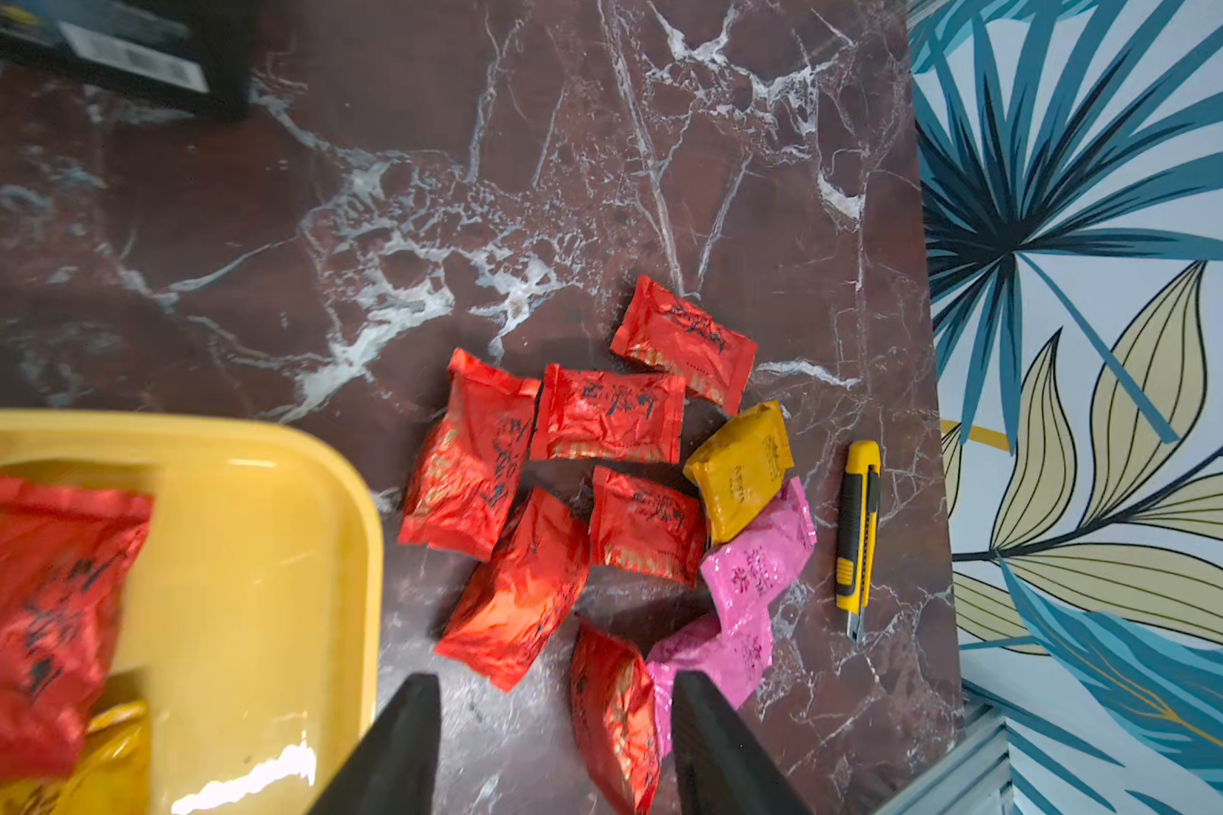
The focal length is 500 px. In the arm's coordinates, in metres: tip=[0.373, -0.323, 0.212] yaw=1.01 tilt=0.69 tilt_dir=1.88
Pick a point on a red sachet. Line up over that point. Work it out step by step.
Red sachet: at (474, 451)
Where the gripper would land: (381, 526)
Offset right in the picture ≈ 0.040 m
Offset up in the picture ≈ 0.037 m
Picture right, in the arm's axes = (cos(yaw), sin(yaw)) = (cos(1.01), sin(1.01)) = (0.532, 0.847)
Picture up, in the arm's axes = (-sin(yaw), cos(yaw)) = (-0.847, 0.532)
Move = offset right · picture right + offset up · picture up = 0.040 · (0.532, 0.847) + 0.037 · (-0.847, 0.532) = (-0.010, 0.054) m
Target = tip + move = (0.373, -0.323) + (-0.010, 0.054) = (0.363, -0.269) m
Distance to move = √((-0.010)² + 0.054²) = 0.055 m
Lined up before the move (within 0.02 m)? 0.055 ≥ 0.02, so no
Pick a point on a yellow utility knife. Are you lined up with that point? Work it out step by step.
Yellow utility knife: at (864, 457)
Where the gripper would land: (381, 526)
Offset right in the picture ≈ 0.390 m
Offset up in the picture ≈ 0.026 m
Picture right, in the arm's axes = (cos(yaw), sin(yaw)) = (cos(1.01), sin(1.01)) = (0.532, 0.847)
Picture up, in the arm's axes = (-sin(yaw), cos(yaw)) = (-0.847, 0.532)
Move = offset right · picture right + offset up · picture up = 0.390 · (0.532, 0.847) + 0.026 · (-0.847, 0.532) = (0.185, 0.344) m
Target = tip + move = (0.373, -0.323) + (0.185, 0.344) = (0.558, 0.021) m
Distance to move = √(0.185² + 0.344²) = 0.391 m
Lined up (within 0.02 m)? 0.391 ≥ 0.02, so no
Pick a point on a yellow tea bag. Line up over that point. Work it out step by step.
Yellow tea bag: at (741, 463)
Where the gripper would land: (381, 526)
Offset right in the picture ≈ 0.220 m
Offset up in the picture ≈ 0.027 m
Picture right, in the arm's axes = (cos(yaw), sin(yaw)) = (cos(1.01), sin(1.01)) = (0.532, 0.847)
Picture up, in the arm's axes = (-sin(yaw), cos(yaw)) = (-0.847, 0.532)
Move = offset right · picture right + offset up · picture up = 0.220 · (0.532, 0.847) + 0.027 · (-0.847, 0.532) = (0.094, 0.201) m
Target = tip + move = (0.373, -0.323) + (0.094, 0.201) = (0.467, -0.122) m
Distance to move = √(0.094² + 0.201²) = 0.222 m
Lined up before the move (within 0.02 m)? 0.222 ≥ 0.02, so no
